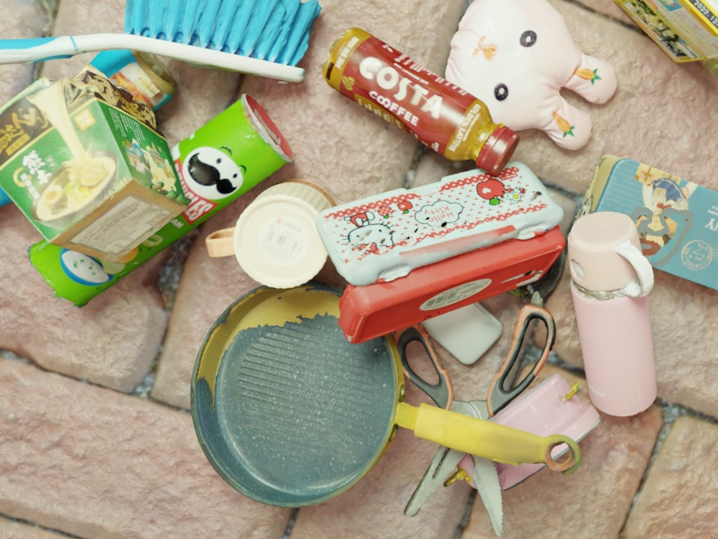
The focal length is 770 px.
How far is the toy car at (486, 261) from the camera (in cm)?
71.4
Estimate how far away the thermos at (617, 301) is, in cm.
67.9
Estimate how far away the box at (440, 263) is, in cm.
64.3
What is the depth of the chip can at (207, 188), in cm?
67.4
